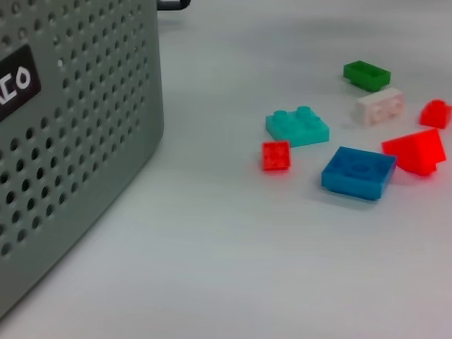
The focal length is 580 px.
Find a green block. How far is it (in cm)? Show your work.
Location: (362, 74)
Endpoints: (344, 68), (387, 84)
Size in pixels = √((387 − 344)² + (84 − 68)²) = 46 px
True size ≈ 3.3 cm
Depth = focal length × true size ÷ size in pixels = 580 × 3.3 ÷ 46 = 41.6 cm
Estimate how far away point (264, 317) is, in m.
0.25
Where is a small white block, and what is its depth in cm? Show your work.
Location: (381, 106)
Endpoints: (353, 115), (403, 99)
Size in pixels = √((403 − 353)² + (115 − 99)²) = 52 px
True size ≈ 3.4 cm
Depth = focal length × true size ÷ size in pixels = 580 × 3.4 ÷ 52 = 37.9 cm
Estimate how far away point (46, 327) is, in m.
0.26
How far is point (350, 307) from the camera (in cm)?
25.3
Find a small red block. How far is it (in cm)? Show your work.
Location: (276, 152)
Endpoints: (276, 141), (276, 169)
Size in pixels = 169 − 141 = 28 px
True size ≈ 1.7 cm
Depth = focal length × true size ÷ size in pixels = 580 × 1.7 ÷ 28 = 35.2 cm
